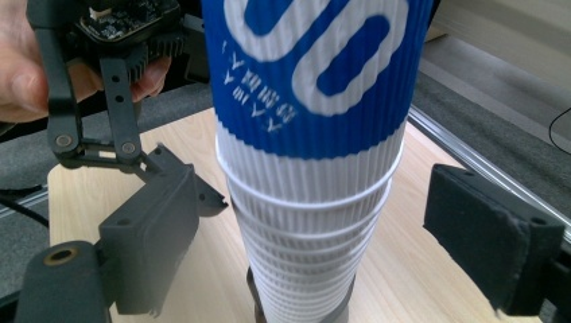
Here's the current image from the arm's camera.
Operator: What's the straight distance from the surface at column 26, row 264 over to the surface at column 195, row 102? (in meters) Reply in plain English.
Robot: It comes to 0.951 m.
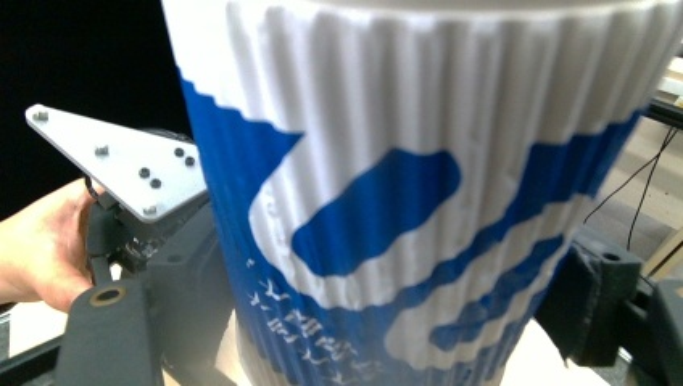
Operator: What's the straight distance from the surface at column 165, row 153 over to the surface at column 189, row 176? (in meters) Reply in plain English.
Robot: It comes to 0.016 m.
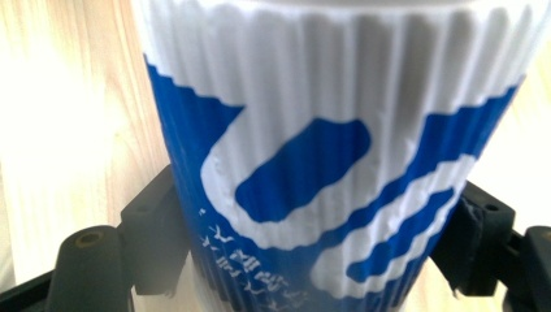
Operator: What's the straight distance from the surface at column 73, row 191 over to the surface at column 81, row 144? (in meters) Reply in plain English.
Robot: It comes to 0.030 m.
